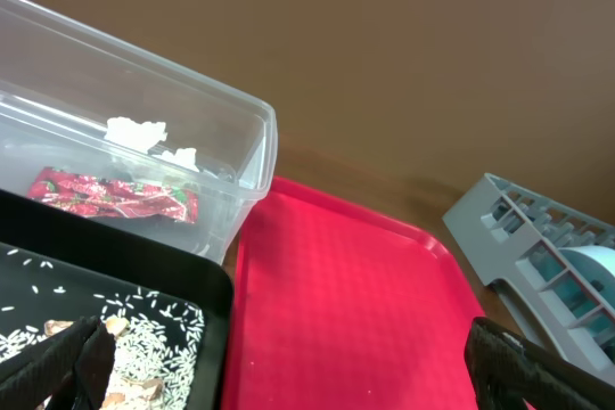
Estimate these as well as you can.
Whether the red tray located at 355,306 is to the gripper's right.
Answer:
Yes.
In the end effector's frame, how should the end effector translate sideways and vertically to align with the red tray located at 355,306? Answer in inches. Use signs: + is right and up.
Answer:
[2.6, -7.0]
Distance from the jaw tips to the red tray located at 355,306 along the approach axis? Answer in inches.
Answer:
8.4
